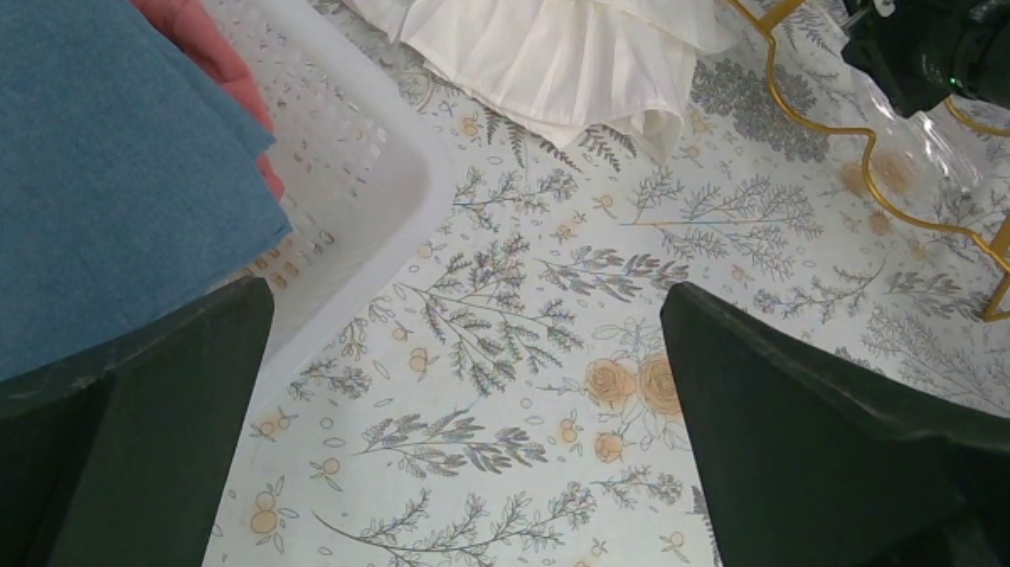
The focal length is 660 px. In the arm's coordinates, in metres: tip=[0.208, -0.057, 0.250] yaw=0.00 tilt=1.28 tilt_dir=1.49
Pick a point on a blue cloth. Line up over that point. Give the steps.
Blue cloth: pixel (103, 196)
Spot straight below the gripper: (358, 406)
Offset right in the image ≈ -0.126 m
Offset up in the image ≈ 0.079 m
Image right, in the arm's axes = (cos(yaw), sin(yaw)) = (cos(0.00), sin(0.00)) = (1.000, 0.000)
Image up, in the arm's axes = (-sin(yaw), cos(yaw)) = (0.000, 1.000)
Move = offset right * image right + offset up * image up = -0.126 * (1.000, 0.000) + 0.079 * (0.000, 1.000) = (-0.126, 0.079) m
Goal = tip + move = (0.208, -0.057) + (-0.126, 0.079) = (0.082, 0.022) m
Length of the move = sqrt((-0.126)^2 + 0.079^2) = 0.149 m
Lined up before the move (within 0.02 m)? 0.149 >= 0.02, so no
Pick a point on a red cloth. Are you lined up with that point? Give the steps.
Red cloth: pixel (177, 15)
Spot straight below the gripper: (358, 406)
Offset right in the image ≈ -0.114 m
Offset up in the image ≈ 0.188 m
Image right, in the arm's axes = (cos(yaw), sin(yaw)) = (cos(0.00), sin(0.00)) = (1.000, 0.000)
Image up, in the arm's axes = (-sin(yaw), cos(yaw)) = (0.000, 1.000)
Move = offset right * image right + offset up * image up = -0.114 * (1.000, 0.000) + 0.188 * (0.000, 1.000) = (-0.114, 0.188) m
Goal = tip + move = (0.208, -0.057) + (-0.114, 0.188) = (0.094, 0.131) m
Length of the move = sqrt((-0.114)^2 + 0.188^2) = 0.220 m
Lined up (within 0.02 m)? 0.220 >= 0.02, so no
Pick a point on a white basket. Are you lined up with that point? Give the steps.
White basket: pixel (364, 167)
Spot straight below the gripper: (358, 406)
Offset right in the image ≈ -0.010 m
Offset up in the image ≈ 0.116 m
Image right, in the arm's axes = (cos(yaw), sin(yaw)) = (cos(0.00), sin(0.00)) = (1.000, 0.000)
Image up, in the arm's axes = (-sin(yaw), cos(yaw)) = (0.000, 1.000)
Move = offset right * image right + offset up * image up = -0.010 * (1.000, 0.000) + 0.116 * (0.000, 1.000) = (-0.010, 0.116) m
Goal = tip + move = (0.208, -0.057) + (-0.010, 0.116) = (0.198, 0.059) m
Length of the move = sqrt((-0.010)^2 + 0.116^2) = 0.116 m
Lined up (within 0.02 m)? 0.116 >= 0.02, so no
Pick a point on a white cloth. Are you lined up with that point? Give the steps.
White cloth: pixel (569, 21)
Spot straight below the gripper: (358, 406)
Offset right in the image ≈ 0.126 m
Offset up in the image ≈ 0.259 m
Image right, in the arm's axes = (cos(yaw), sin(yaw)) = (cos(0.00), sin(0.00)) = (1.000, 0.000)
Image up, in the arm's axes = (-sin(yaw), cos(yaw)) = (0.000, 1.000)
Move = offset right * image right + offset up * image up = 0.126 * (1.000, 0.000) + 0.259 * (0.000, 1.000) = (0.126, 0.259) m
Goal = tip + move = (0.208, -0.057) + (0.126, 0.259) = (0.334, 0.202) m
Length of the move = sqrt(0.126^2 + 0.259^2) = 0.288 m
Lined up (within 0.02 m)? 0.288 >= 0.02, so no
